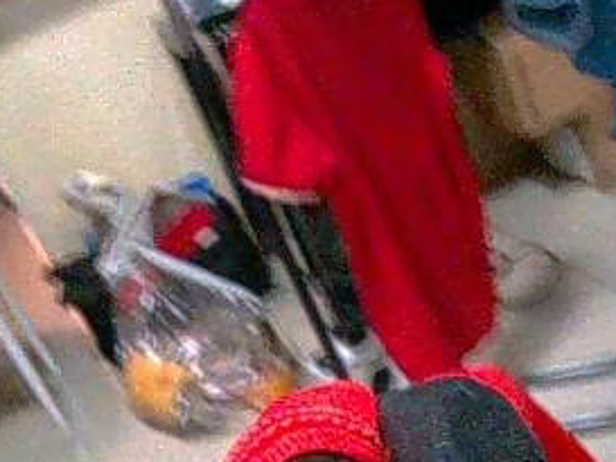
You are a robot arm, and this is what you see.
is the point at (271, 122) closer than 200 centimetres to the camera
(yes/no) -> Yes.
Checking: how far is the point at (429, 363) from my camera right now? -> About 128.4 centimetres.
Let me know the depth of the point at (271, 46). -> About 116.5 centimetres.
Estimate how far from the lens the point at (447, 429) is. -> About 7.9 centimetres.
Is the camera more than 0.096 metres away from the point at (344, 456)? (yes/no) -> No.
